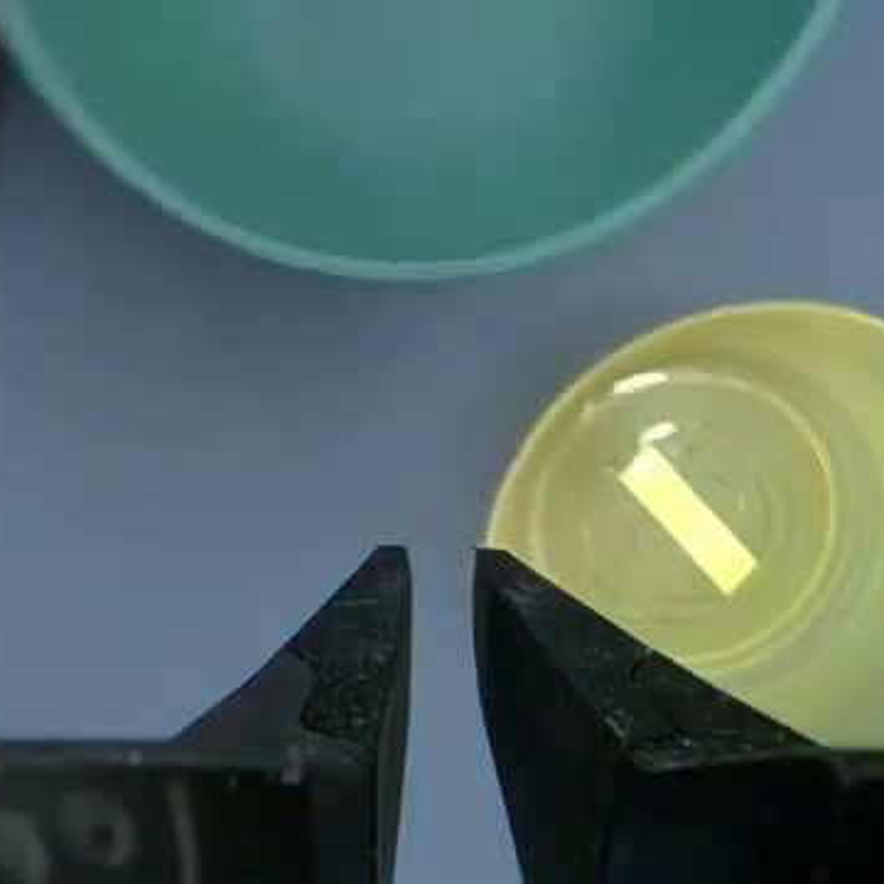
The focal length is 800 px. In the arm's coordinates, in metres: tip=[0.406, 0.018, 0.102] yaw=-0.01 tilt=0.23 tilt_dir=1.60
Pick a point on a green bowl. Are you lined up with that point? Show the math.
Green bowl: pixel (408, 124)
Going straight down, the gripper lands at: (400, 457)
Error right in the picture ≈ 0.001 m
Error up in the picture ≈ 0.089 m
Picture right, in the arm's axes = (cos(yaw), sin(yaw)) = (cos(-0.01), sin(-0.01)) = (1.000, -0.010)
Picture up, in the arm's axes = (-sin(yaw), cos(yaw)) = (0.010, 1.000)
Move = error right × picture right + error up × picture up = 0.001 × (1.000, -0.010) + 0.089 × (0.010, 1.000) = (0.002, 0.089) m
Target = tip + move = (0.406, 0.018) + (0.002, 0.089) = (0.408, 0.107) m
Distance to move = √(0.002² + 0.089²) = 0.089 m
Lined up (within 0.02 m)? 0.089 ≥ 0.02, so no
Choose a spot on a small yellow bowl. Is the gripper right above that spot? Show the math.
Small yellow bowl: pixel (762, 514)
Going straight down, the gripper lands at: (400, 457)
Error right in the picture ≈ 0.103 m
Error up in the picture ≈ -0.016 m
Picture right, in the arm's axes = (cos(yaw), sin(yaw)) = (cos(-0.01), sin(-0.01)) = (1.000, -0.010)
Picture up, in the arm's axes = (-sin(yaw), cos(yaw)) = (0.010, 1.000)
Move = error right × picture right + error up × picture up = 0.103 × (1.000, -0.010) + (-0.016) × (0.010, 1.000) = (0.103, -0.017) m
Target = tip + move = (0.406, 0.018) + (0.103, -0.017) = (0.509, 0.001) m
Distance to move = √(0.103² + (-0.017)²) = 0.104 m
Lined up (within 0.02 m)? 0.104 ≥ 0.02, so no
